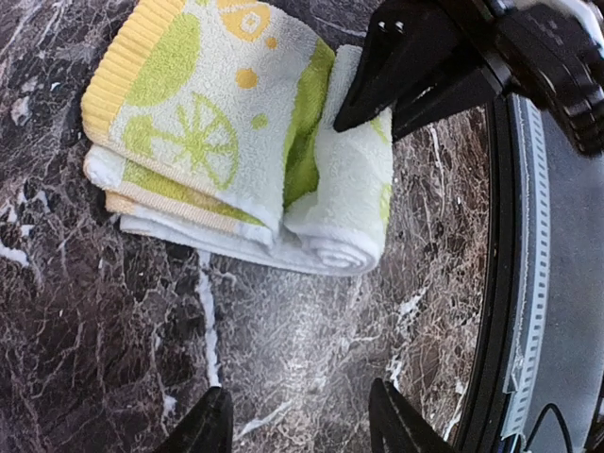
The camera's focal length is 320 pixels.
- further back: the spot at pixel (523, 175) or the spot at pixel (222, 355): the spot at pixel (523, 175)
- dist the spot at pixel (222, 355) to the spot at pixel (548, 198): 14.2 inches
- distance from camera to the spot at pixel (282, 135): 5.8 inches
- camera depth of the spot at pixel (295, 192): 5.8 inches
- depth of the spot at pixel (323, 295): 6.8 inches
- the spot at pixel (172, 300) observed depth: 5.6 inches
